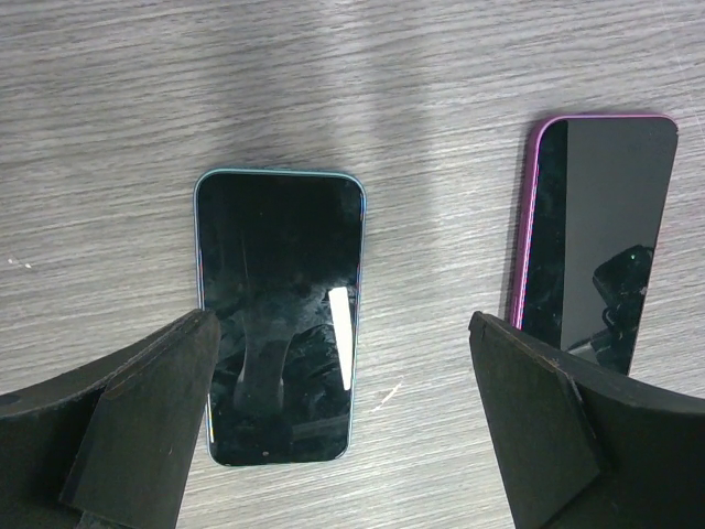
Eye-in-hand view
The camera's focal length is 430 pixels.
1. How far is the spot at <534, 495> from me, looking through this camera? A rough figure will do.
10cm
2. Which one is closer to the lens, the spot at <78, 486> or the spot at <51, 235>, in this image?
the spot at <78, 486>
3. The spot at <581, 200> is how far from the camera? A rough figure will do.
20cm
4. Tell me the distance between the camera and the spot at <127, 181>. A rough figure will do.
18cm
5. Range to the spot at <518, 198>? A rough figure will do.
20cm
6. the depth at the spot at <314, 446>? A rough figure will do.
22cm
7. Judging from the image, how far is the spot at <518, 198> from the spot at <534, 495>? A rough figure will do.
14cm
8. Roughly how far is the spot at <127, 181> from the spot at <581, 200> in the actual scene? A rough figure will do.
20cm
